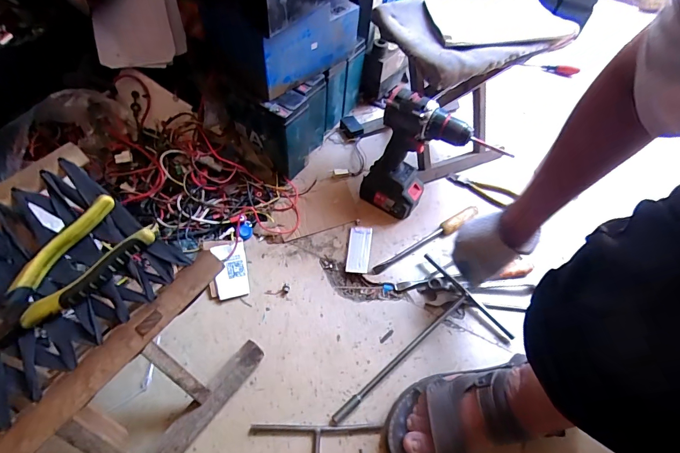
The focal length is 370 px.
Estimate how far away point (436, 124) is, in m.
0.617
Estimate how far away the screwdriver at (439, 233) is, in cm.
70.5
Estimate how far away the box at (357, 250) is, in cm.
68.8
